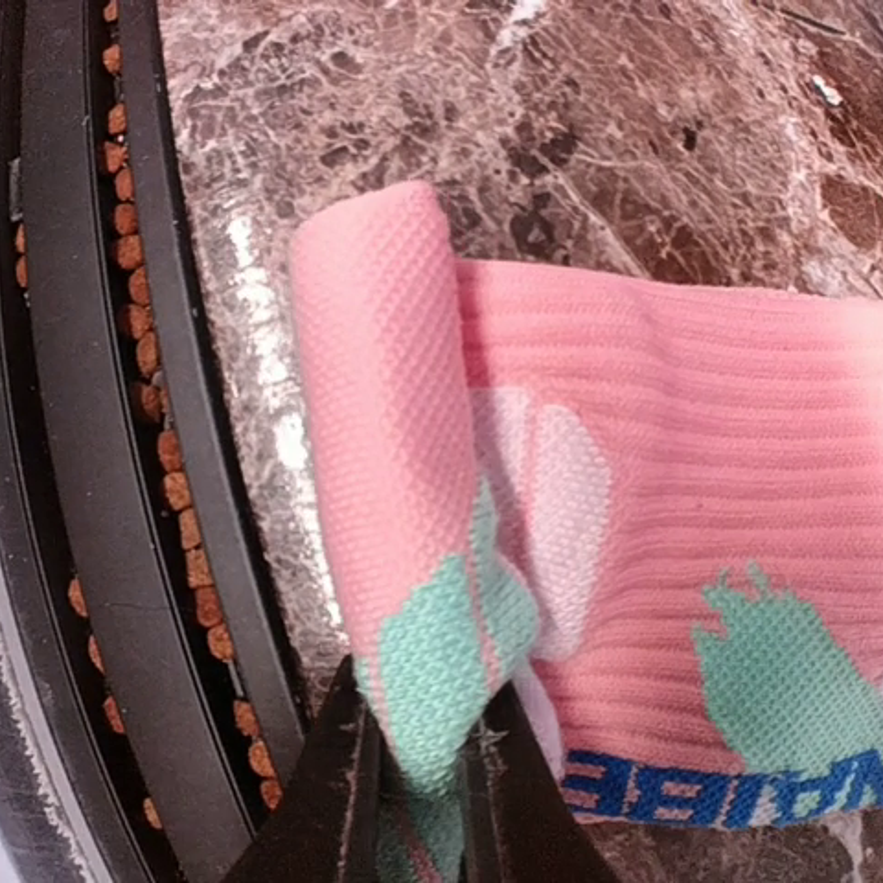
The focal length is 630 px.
How should I move, left or right, to get my gripper in line with the sock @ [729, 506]? The answer is right.
How far forward must the end effector still travel before its fingertips come level with the sock (cm)? Around 1.3 cm to go.
